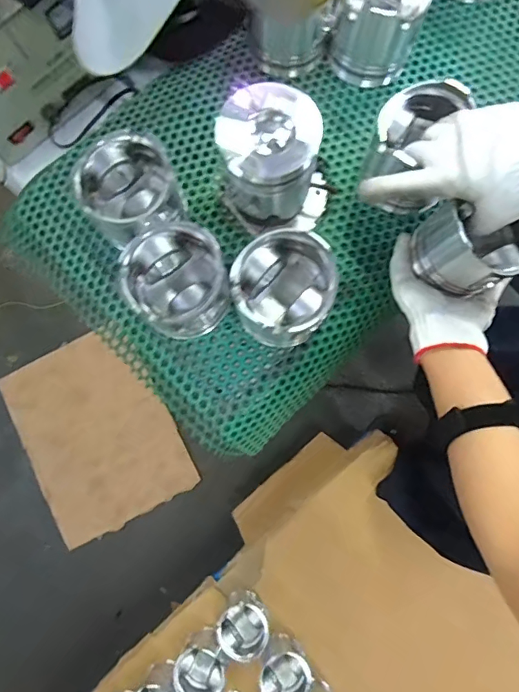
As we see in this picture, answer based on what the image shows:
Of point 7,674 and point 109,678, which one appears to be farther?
point 7,674

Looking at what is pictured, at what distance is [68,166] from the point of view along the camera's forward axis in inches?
20.71

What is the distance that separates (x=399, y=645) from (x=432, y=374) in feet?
2.503

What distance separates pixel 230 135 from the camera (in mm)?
412

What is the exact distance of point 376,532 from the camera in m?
0.938

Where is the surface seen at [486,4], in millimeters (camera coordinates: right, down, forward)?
(272, -409, 562)

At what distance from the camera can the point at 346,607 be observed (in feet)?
3.083

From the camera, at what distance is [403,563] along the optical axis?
3.093ft

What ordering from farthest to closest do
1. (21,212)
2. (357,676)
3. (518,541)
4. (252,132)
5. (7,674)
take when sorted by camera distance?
(7,674), (357,676), (21,212), (252,132), (518,541)

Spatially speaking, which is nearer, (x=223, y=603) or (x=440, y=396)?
(x=440, y=396)

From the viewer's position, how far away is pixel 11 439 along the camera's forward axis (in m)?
1.348

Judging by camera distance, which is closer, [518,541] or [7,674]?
[518,541]

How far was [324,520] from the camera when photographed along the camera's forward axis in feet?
3.036

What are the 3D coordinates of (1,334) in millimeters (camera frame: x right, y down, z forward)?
(-734, -32, 1334)

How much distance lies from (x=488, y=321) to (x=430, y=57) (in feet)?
1.076

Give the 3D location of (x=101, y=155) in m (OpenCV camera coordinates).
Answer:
(-0.152, -0.183, 0.450)

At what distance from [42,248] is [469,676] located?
1.061 m

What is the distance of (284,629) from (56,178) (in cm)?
89.6

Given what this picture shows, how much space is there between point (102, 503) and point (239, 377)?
95.1 centimetres

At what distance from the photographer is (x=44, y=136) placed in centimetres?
54.4

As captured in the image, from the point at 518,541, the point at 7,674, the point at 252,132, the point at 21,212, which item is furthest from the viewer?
the point at 7,674

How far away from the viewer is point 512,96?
544 mm

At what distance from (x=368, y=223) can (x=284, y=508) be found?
78.4 cm
